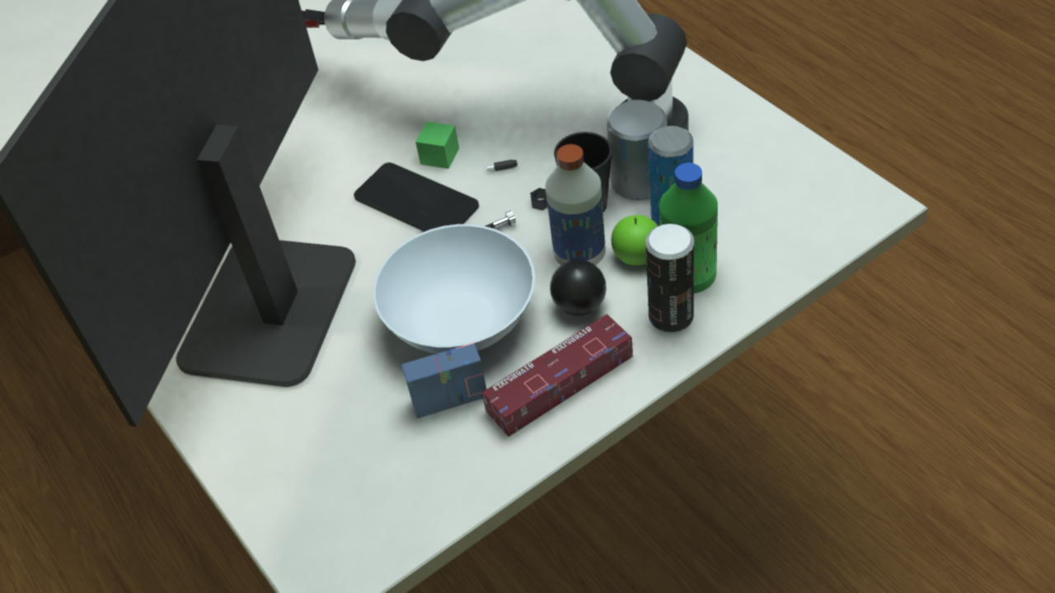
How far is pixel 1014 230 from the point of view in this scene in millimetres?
2456

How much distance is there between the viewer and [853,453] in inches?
85.02

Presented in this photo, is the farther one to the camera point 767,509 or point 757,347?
point 757,347

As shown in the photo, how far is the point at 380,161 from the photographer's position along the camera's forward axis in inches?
66.54

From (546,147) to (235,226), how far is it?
477 mm

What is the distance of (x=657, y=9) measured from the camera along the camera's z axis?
3034mm

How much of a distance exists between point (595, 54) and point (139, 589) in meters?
1.186

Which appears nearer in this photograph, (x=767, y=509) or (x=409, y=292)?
(x=409, y=292)

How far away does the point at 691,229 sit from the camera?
1399 millimetres

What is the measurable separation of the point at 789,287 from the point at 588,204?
0.851 ft

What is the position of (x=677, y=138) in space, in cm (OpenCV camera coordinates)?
(17.7, -18.6, 146.5)

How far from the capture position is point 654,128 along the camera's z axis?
1.517m

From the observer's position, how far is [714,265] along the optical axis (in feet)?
4.817

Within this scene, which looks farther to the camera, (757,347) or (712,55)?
(712,55)

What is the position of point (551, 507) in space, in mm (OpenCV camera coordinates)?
(42, 365, 2148)

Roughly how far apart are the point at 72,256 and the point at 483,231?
0.530 meters

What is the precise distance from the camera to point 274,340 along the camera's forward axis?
1.486m
